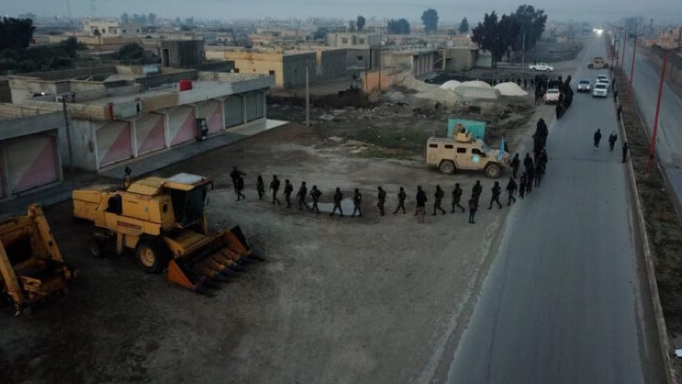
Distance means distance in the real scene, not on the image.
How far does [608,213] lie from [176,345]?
15471 millimetres

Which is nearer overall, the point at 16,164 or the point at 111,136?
the point at 16,164

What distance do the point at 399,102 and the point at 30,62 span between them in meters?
37.6

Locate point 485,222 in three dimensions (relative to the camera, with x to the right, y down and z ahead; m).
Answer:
(4.87, 1.04, 19.49)

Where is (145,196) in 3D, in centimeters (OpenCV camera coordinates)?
(-504, 11, 1485)

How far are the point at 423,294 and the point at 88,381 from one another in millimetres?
7669

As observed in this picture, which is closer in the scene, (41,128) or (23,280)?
(23,280)

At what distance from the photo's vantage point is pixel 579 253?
16.6 meters

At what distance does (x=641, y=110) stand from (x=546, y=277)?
35.9 meters

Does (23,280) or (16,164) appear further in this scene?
(16,164)

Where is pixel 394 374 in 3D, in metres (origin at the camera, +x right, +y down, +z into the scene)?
(1.01, 3.45, 10.93)

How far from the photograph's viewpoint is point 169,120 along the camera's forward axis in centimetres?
3019

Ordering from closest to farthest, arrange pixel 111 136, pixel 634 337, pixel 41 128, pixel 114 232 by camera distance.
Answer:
pixel 634 337, pixel 114 232, pixel 41 128, pixel 111 136

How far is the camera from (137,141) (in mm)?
28146

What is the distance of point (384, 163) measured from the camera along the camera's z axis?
2804cm

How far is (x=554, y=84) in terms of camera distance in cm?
5315

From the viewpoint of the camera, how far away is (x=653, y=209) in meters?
20.6

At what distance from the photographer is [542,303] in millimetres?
13565

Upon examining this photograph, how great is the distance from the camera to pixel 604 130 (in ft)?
117

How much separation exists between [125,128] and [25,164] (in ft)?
18.5

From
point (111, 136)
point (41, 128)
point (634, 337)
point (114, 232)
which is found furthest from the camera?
point (111, 136)

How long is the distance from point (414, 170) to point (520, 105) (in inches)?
933

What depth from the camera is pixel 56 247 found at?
14131 millimetres
